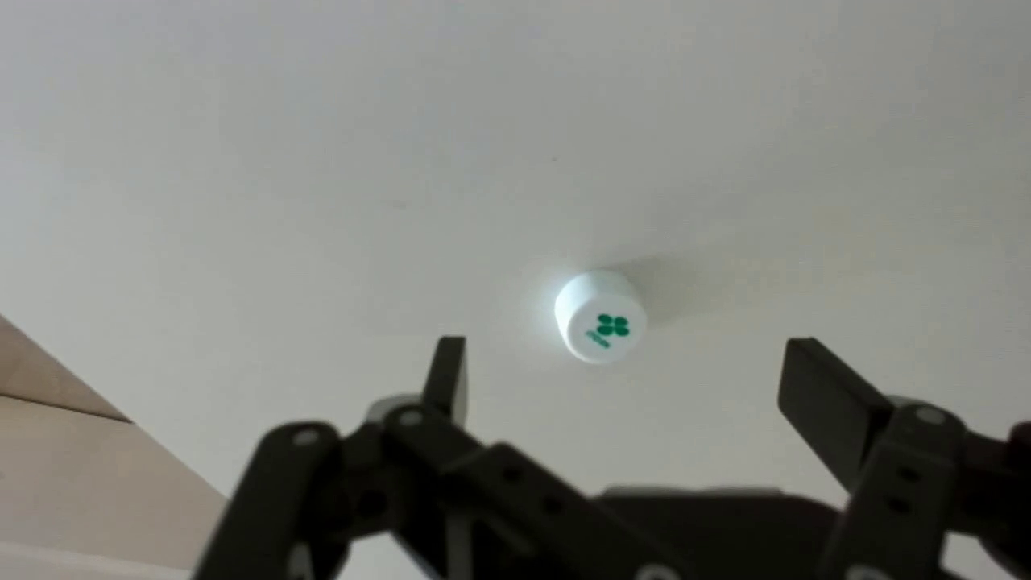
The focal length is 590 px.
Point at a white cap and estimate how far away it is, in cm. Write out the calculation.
Location: (599, 311)
Edge pixels: (583, 273), (617, 359)
Size in pixels = sqrt((617 - 583)^2 + (359 - 273)^2) = 92 px
Physical size ≈ 3.3 cm
Distance = focal length * physical size / size in pixels = 590 * 3.3 / 92 = 21.2 cm
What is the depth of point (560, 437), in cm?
24.7
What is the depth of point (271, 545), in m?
0.083
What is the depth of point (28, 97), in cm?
16.2
